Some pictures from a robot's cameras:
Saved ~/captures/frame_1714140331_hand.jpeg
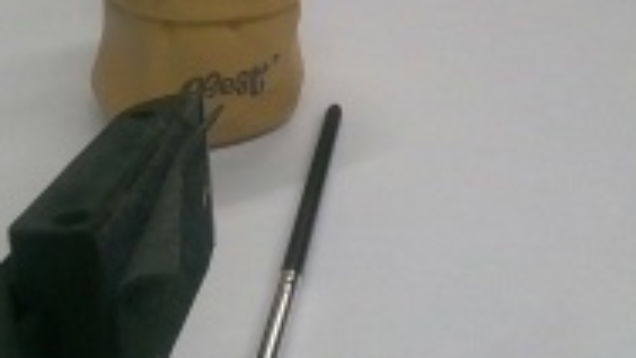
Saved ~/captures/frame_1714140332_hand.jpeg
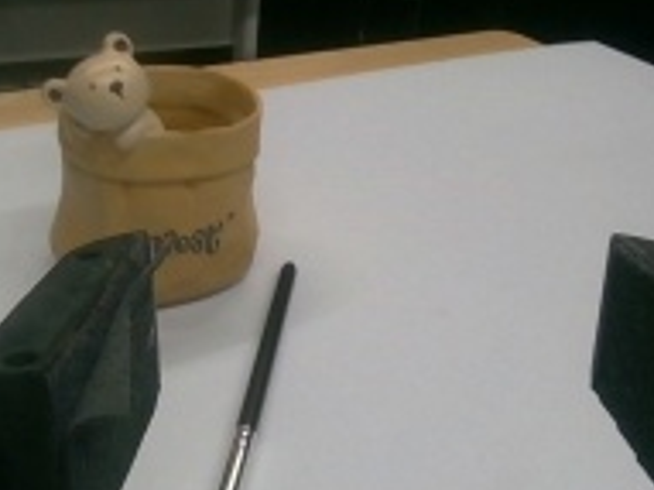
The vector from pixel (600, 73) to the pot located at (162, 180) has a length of 48.6 cm.
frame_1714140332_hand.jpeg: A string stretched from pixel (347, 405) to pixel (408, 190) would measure 17.7 cm.
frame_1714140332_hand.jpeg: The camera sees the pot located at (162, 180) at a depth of 26.8 cm.
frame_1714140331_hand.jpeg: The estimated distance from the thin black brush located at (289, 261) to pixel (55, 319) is 18.1 cm.
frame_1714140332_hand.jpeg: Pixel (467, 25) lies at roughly 143.9 cm from the camera.
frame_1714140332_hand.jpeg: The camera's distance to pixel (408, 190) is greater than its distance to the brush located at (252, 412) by 16.2 cm.
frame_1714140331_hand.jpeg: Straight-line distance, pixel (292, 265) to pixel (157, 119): 16.5 cm.
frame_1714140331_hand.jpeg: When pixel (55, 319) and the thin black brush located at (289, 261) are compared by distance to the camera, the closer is pixel (55, 319).
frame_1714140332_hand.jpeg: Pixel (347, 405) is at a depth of 26.8 cm.
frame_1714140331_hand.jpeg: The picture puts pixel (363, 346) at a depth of 23.3 cm.
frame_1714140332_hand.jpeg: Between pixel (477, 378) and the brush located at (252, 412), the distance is 9.2 cm.
